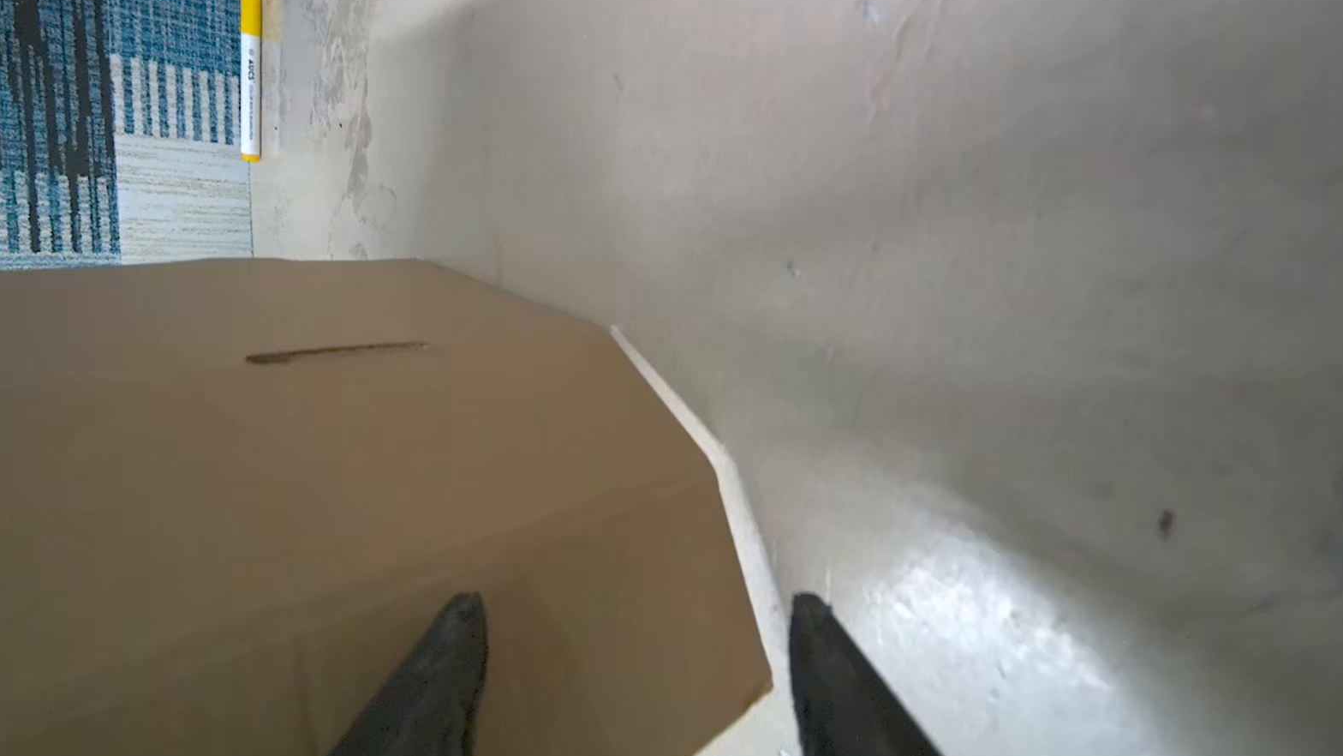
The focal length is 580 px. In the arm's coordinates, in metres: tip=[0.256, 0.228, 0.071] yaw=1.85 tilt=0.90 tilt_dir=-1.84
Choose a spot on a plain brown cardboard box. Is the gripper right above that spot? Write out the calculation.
Plain brown cardboard box: at (149, 539)
Where the gripper would land: (826, 528)
Offset right in the picture ≈ -0.044 m
Offset up in the picture ≈ 0.018 m
Picture right, in the arm's axes = (cos(yaw), sin(yaw)) = (cos(1.85), sin(1.85)) = (-0.276, 0.961)
Picture up, in the arm's axes = (-sin(yaw), cos(yaw)) = (-0.961, -0.276)
Move = offset right × picture right + offset up × picture up = -0.044 × (-0.276, 0.961) + 0.018 × (-0.961, -0.276) = (-0.005, -0.047) m
New position = tip + move = (0.256, 0.228) + (-0.005, -0.047) = (0.251, 0.181) m
Distance to move = √((-0.005)² + (-0.047)²) = 0.047 m
Lined up (within 0.02 m)? 0.047 ≥ 0.02, so no
